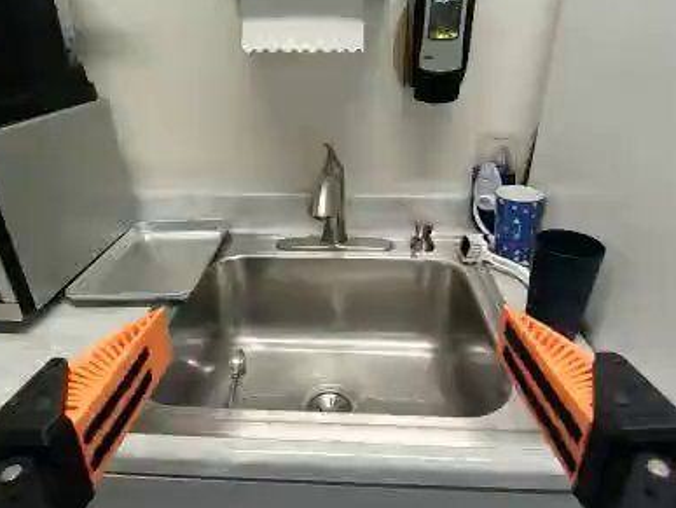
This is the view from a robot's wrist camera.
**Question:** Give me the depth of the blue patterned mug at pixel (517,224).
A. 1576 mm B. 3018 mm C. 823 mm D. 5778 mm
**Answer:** C

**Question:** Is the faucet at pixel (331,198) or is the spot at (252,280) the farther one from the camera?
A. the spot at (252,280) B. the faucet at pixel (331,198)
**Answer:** A

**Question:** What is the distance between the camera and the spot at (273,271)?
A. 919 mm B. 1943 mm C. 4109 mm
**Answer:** A

